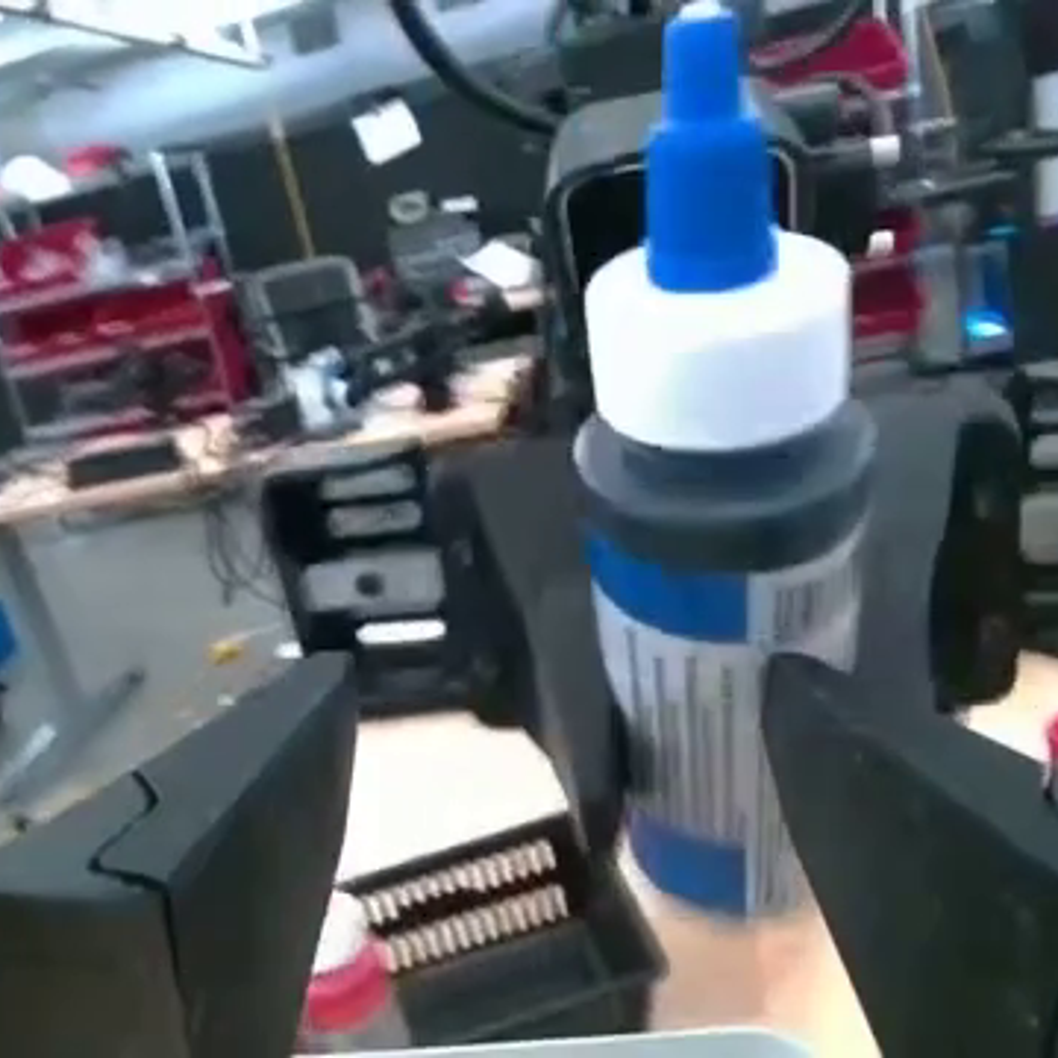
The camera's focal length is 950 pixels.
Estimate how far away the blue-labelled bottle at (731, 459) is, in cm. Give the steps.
Physical size ≈ 3.4 cm
Edge pixels: (577, 448), (868, 469)
Apparent size = √((868 - 577)² + (469 - 448)²) = 292 px
Distance = focal length · physical size / apparent size = 950 · 3.4 / 292 = 11.1 cm
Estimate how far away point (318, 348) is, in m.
3.768
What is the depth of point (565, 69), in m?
0.233
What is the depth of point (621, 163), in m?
0.176
